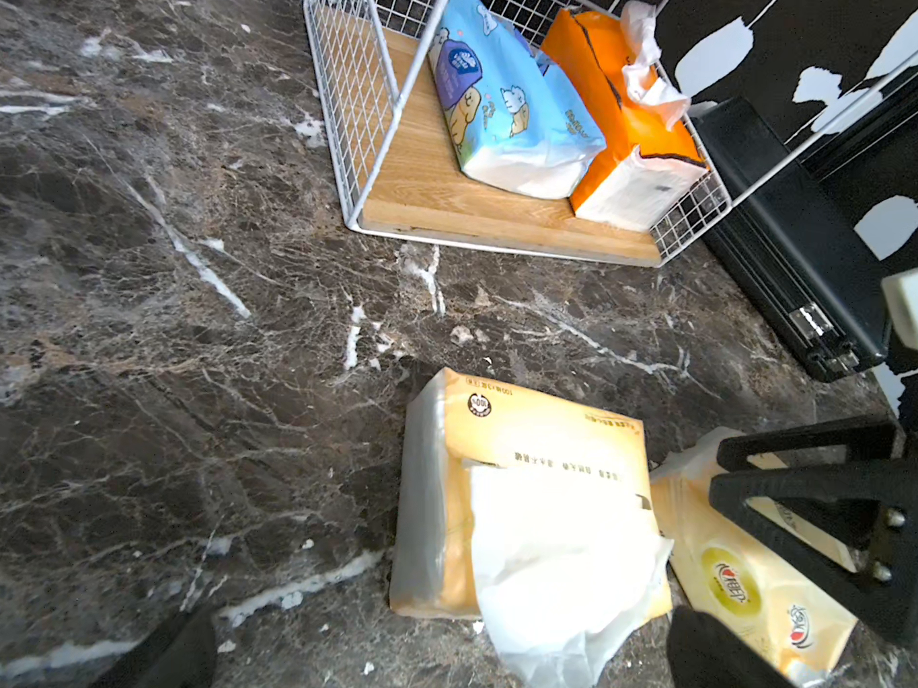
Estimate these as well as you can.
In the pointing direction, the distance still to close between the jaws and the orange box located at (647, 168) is 30.5 cm.
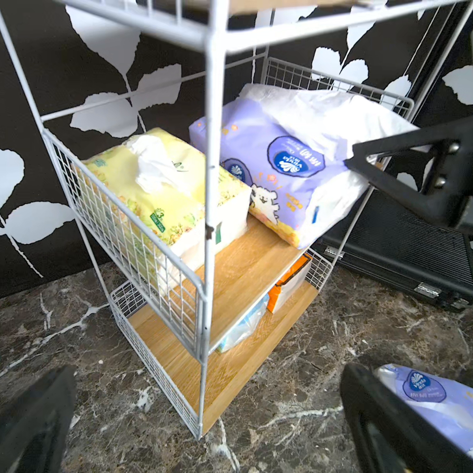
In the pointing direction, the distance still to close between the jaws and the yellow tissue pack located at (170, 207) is 10.8 cm.
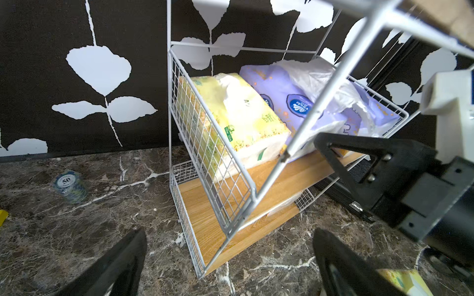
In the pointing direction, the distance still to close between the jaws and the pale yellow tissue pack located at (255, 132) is 9.6 cm.
